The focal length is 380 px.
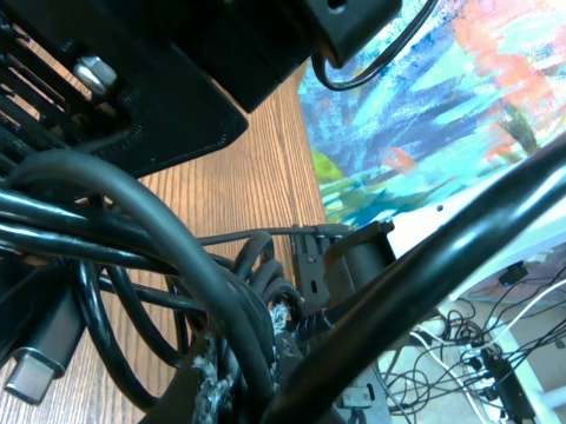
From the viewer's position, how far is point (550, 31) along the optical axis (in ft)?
2.57

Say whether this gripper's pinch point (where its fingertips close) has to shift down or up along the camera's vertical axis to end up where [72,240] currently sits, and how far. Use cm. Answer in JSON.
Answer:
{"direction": "up", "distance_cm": 2.8}

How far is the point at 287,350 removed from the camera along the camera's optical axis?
0.261 feet

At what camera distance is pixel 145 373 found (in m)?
0.35

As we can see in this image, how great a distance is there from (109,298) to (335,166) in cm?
73.9

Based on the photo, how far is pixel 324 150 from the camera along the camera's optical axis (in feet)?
3.19

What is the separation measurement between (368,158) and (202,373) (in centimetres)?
97.6

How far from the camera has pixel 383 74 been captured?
82.1 cm

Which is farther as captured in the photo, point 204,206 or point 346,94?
point 346,94

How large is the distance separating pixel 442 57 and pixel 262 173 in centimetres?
49.5

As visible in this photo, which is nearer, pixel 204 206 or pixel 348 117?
pixel 204 206

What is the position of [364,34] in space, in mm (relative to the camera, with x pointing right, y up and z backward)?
(12, 27, -58)

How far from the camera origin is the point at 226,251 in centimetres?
46.1

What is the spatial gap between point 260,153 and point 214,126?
1.773ft

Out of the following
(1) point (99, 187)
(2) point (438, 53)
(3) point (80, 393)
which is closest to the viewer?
(1) point (99, 187)

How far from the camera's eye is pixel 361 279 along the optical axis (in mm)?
289

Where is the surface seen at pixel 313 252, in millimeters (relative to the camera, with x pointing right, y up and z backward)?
(36, -49, -471)

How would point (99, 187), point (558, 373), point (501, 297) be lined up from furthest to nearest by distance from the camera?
point (501, 297), point (558, 373), point (99, 187)

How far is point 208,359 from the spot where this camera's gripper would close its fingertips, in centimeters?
2.4

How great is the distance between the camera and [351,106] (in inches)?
34.52

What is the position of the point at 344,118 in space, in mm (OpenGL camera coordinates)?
(141, 217, -898)

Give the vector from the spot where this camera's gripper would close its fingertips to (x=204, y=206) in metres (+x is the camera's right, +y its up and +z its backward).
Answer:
(-0.096, 0.041, -0.406)

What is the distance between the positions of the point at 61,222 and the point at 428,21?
82.9 centimetres

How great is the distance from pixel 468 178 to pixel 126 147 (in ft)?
3.81

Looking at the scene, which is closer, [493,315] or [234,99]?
[234,99]

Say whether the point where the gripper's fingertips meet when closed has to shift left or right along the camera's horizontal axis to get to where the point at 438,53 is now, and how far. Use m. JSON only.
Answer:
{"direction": "right", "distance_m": 0.320}

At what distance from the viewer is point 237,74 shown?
0.07 metres
